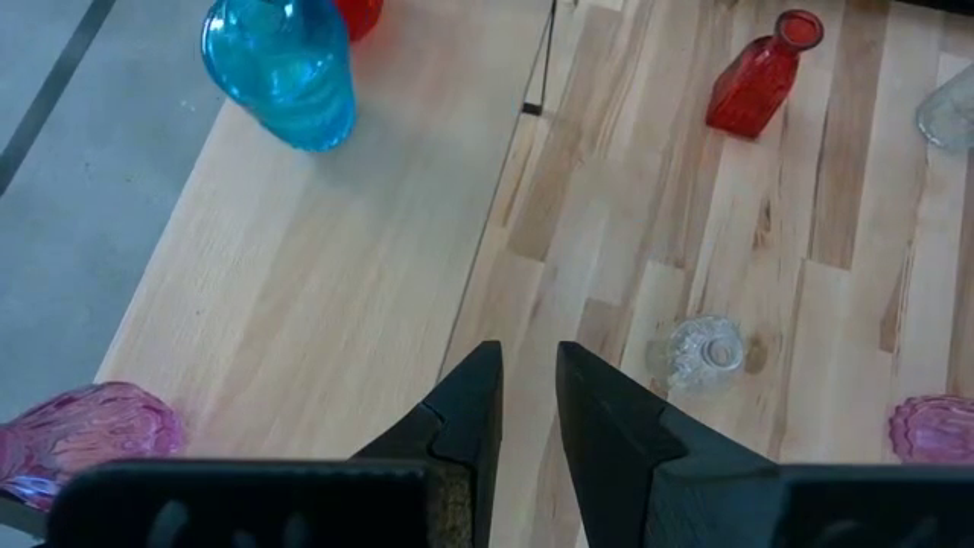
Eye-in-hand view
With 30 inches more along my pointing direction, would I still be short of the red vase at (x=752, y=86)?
no
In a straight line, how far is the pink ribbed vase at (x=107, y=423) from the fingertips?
9.3 inches
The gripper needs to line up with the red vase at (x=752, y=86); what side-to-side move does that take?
right: 8.6 inches
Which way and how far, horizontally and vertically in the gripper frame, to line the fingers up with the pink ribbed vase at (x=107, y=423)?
left: 7.6 inches / down: 3.5 inches
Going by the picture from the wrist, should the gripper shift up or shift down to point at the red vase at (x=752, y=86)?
up
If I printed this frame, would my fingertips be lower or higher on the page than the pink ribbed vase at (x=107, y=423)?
higher
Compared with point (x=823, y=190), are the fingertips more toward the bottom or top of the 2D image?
bottom
